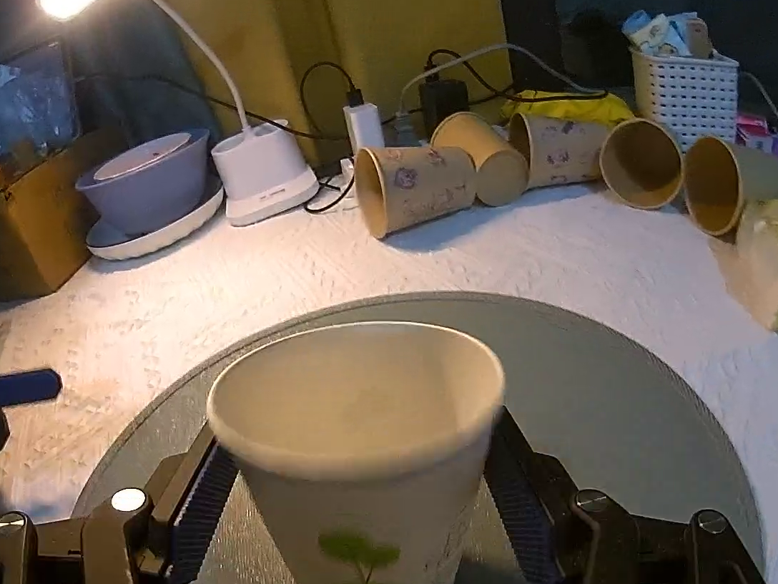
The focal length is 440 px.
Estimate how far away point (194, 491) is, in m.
0.078
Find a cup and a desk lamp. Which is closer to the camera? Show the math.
Cup: pixel (407, 188), depth ≈ 31.1 cm
Desk lamp: pixel (264, 172), depth ≈ 45.2 cm
Depths: 31.1 < 45.2
Closer: cup
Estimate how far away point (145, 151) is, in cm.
47.4
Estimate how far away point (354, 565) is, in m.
0.089
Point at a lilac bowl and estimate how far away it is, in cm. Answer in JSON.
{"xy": [152, 185], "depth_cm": 39.2}
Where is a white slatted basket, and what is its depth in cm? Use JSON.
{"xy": [688, 94], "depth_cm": 28.5}
